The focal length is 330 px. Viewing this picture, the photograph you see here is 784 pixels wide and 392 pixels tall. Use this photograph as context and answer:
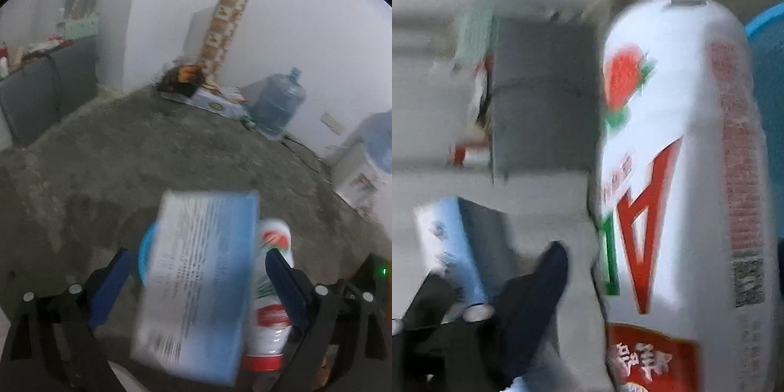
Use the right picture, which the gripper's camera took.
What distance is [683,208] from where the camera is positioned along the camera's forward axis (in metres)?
0.086

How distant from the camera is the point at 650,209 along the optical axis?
0.090 metres

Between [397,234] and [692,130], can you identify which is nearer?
[692,130]

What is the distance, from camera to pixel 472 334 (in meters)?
0.079

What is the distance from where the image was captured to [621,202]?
9.8cm

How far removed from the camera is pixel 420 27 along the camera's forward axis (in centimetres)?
114.7

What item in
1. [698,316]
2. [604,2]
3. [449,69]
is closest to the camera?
[698,316]

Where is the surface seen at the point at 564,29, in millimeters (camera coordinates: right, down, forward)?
(-108, -581, 1080)

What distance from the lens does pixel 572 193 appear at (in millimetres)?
1285

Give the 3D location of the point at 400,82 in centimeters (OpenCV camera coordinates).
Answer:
(-81.4, -43.0, 117.0)

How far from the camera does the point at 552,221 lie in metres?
1.268

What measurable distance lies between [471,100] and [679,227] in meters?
1.356

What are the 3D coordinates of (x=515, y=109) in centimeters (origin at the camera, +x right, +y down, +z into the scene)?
(-24.9, -27.3, 105.5)

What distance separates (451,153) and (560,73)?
0.529 m

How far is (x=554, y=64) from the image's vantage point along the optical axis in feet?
3.538

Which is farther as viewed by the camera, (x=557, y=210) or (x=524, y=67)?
(x=557, y=210)

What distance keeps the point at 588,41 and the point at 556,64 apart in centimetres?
15.0

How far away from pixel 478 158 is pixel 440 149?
0.741ft

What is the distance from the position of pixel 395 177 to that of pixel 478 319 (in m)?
1.225

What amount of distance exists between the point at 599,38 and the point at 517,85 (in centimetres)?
34.5

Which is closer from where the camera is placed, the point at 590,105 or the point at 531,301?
the point at 531,301

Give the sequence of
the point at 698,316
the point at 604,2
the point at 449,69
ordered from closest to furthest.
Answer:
the point at 698,316, the point at 604,2, the point at 449,69

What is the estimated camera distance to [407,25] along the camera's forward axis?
1124 millimetres
